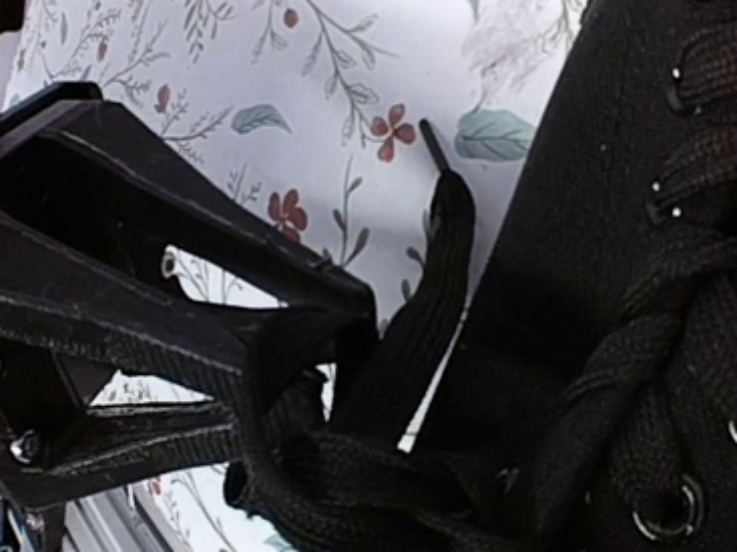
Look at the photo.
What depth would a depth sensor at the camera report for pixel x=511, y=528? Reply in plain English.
Maybe 0.087 m.
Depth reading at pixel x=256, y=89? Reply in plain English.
It's 0.214 m away.
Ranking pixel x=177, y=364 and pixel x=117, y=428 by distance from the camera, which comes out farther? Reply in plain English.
Pixel x=117, y=428 lies farther out.
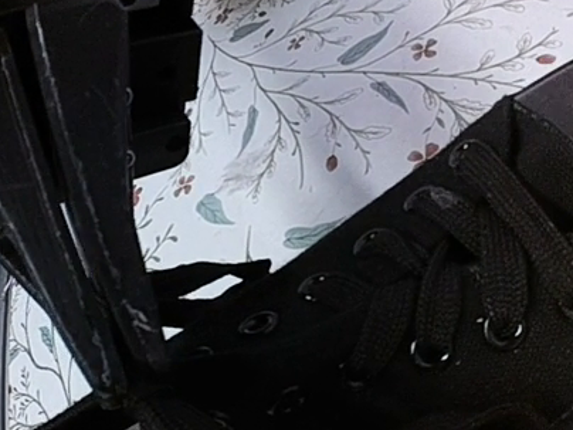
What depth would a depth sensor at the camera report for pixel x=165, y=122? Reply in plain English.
Maybe 0.143 m.
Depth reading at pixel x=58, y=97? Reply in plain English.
It's 0.083 m away.
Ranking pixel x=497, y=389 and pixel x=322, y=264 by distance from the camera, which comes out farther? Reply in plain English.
Pixel x=322, y=264 lies farther out.
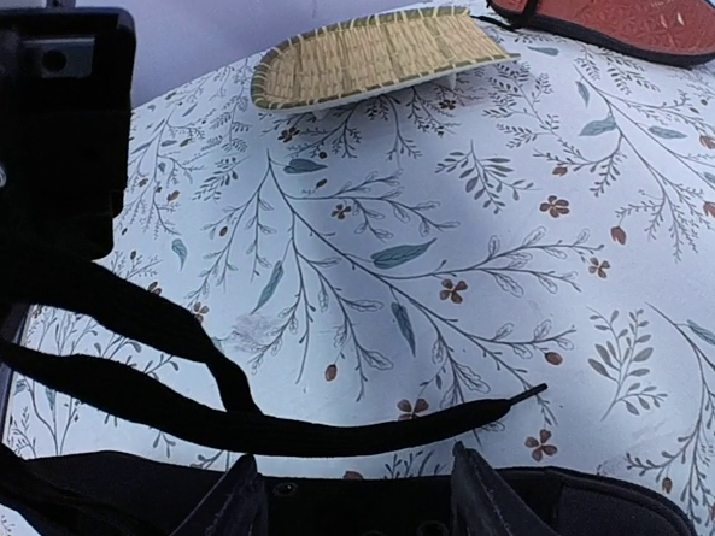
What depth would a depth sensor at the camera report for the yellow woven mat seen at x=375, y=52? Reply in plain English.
Maybe 0.349 m.
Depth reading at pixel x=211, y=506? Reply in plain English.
It's 0.068 m away.
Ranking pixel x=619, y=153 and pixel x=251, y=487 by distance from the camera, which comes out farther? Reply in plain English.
Pixel x=619, y=153 lies farther out.
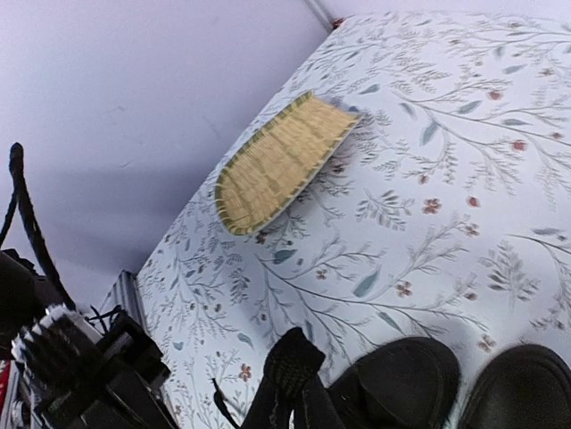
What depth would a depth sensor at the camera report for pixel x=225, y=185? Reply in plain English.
Maybe 0.437 m.
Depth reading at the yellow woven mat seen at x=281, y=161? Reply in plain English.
It's 0.413 m away.
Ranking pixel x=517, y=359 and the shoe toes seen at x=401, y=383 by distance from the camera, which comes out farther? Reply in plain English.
The shoe toes seen at x=401, y=383 lies farther out.
